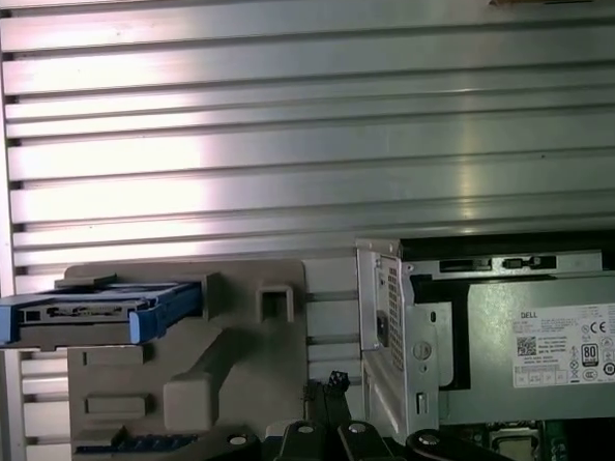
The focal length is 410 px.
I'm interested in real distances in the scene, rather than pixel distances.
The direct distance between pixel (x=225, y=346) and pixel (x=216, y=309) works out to 4.0 cm.
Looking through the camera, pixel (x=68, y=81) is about 37.3 cm away.
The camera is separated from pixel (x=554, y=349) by 21.8 cm.
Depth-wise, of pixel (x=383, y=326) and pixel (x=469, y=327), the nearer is pixel (x=469, y=327).
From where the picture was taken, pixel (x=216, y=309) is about 35.5 cm away.
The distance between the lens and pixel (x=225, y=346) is 32.7 cm.
